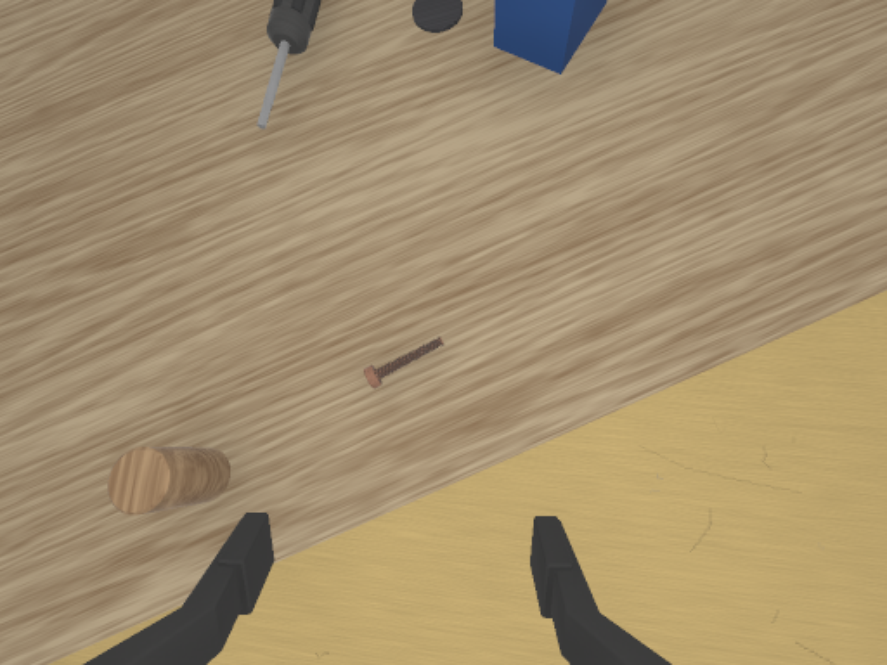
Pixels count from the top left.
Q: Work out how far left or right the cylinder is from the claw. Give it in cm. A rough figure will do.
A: 6 cm to the left
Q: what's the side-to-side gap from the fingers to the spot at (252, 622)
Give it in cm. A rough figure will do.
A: 5 cm to the left
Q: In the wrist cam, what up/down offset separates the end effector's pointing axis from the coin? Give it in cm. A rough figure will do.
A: 15 cm up
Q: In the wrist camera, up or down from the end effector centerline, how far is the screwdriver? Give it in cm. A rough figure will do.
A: 14 cm up
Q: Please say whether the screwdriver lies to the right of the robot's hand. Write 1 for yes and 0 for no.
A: 0
